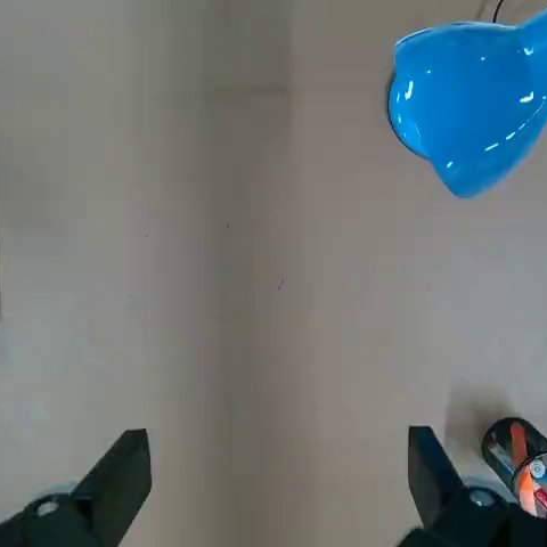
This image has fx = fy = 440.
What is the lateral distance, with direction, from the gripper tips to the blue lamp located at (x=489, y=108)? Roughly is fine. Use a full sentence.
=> The left/right displacement of the blue lamp located at (x=489, y=108) relative to the tool tip is 11 cm right.
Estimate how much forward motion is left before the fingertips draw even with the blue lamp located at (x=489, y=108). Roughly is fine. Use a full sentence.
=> Along the gripper's pointing direction, the blue lamp located at (x=489, y=108) lies ahead of the fingertips by 10 cm.
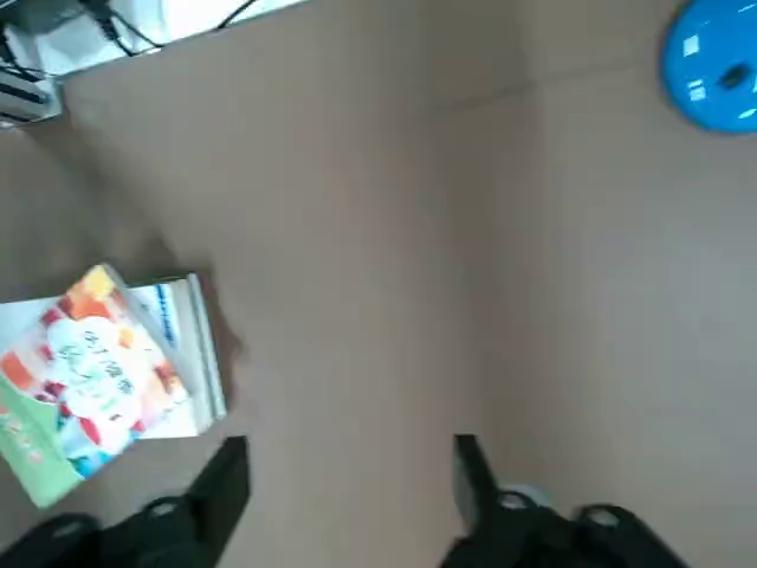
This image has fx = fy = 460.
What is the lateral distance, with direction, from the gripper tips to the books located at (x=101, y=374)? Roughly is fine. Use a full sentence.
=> The left/right displacement of the books located at (x=101, y=374) relative to the tool tip is 29 cm left.
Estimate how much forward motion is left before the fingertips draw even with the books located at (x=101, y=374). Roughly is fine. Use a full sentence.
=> Along the gripper's pointing direction, the books located at (x=101, y=374) lie ahead of the fingertips by 32 cm.
